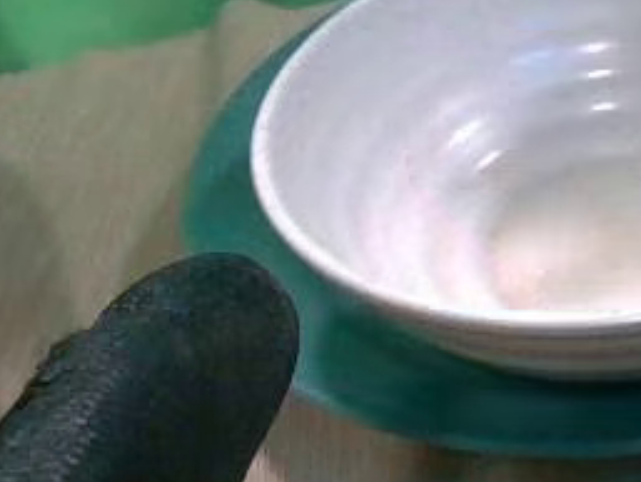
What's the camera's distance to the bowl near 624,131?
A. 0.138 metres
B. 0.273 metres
B. 0.273 metres
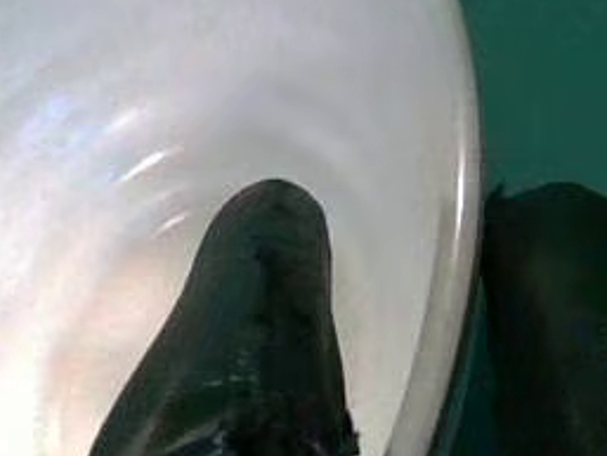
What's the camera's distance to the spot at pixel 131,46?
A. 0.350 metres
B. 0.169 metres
B. 0.169 metres
